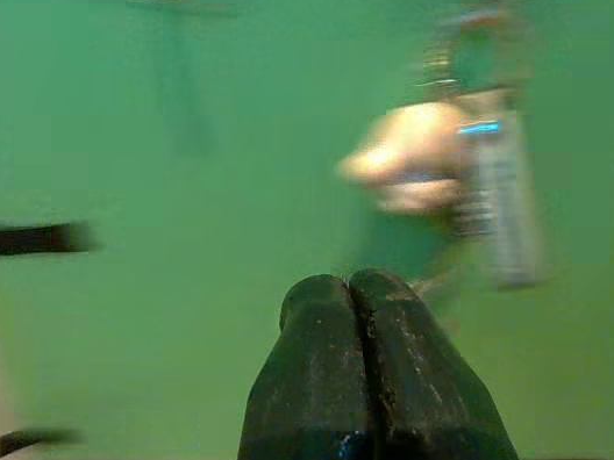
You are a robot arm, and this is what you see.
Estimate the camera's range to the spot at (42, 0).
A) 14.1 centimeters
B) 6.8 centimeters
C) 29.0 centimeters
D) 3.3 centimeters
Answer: A
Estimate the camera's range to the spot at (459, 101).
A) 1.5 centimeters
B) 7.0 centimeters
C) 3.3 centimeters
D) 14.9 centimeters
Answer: D
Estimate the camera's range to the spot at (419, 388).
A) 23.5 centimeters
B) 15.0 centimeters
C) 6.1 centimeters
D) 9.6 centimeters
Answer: C
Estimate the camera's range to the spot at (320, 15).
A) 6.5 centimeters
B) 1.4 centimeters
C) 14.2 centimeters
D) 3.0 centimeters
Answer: C
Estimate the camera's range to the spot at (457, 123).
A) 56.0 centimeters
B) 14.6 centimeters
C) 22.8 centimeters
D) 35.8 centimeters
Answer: B
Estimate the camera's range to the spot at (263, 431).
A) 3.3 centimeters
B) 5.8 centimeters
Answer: B
